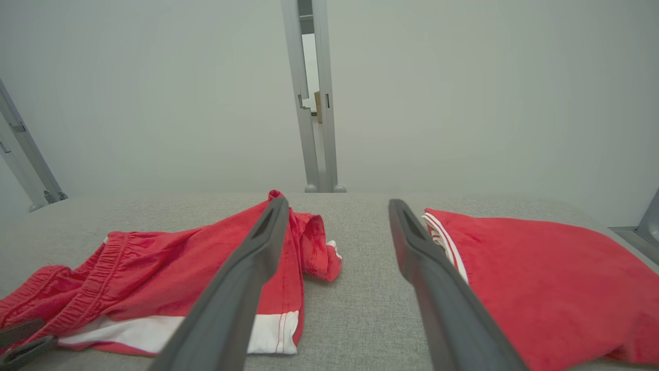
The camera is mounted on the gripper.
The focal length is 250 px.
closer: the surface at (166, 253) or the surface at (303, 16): surface at (166, 253)
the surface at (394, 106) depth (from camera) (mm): 636
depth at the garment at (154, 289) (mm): 231
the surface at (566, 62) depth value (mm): 544
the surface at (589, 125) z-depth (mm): 593
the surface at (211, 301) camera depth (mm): 63
